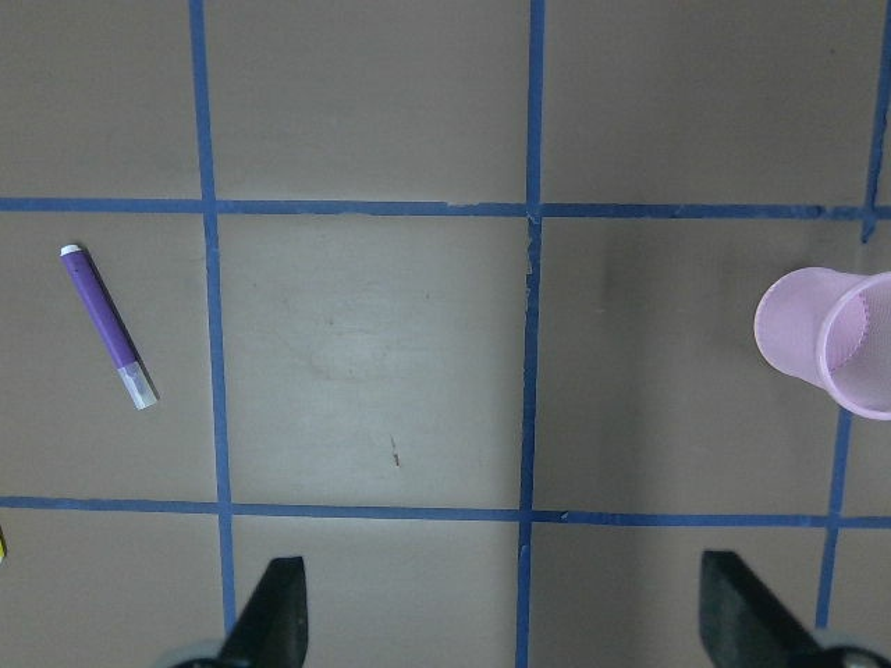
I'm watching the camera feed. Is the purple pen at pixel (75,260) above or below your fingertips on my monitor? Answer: The purple pen at pixel (75,260) appears above the fingertips in the picture.
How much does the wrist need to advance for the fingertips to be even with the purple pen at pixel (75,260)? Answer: Around 0.326 meters to go.
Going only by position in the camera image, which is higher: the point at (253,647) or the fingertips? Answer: The fingertips are higher in the camera image.
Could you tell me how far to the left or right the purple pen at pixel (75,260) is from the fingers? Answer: Roughly 0.292 meters left.
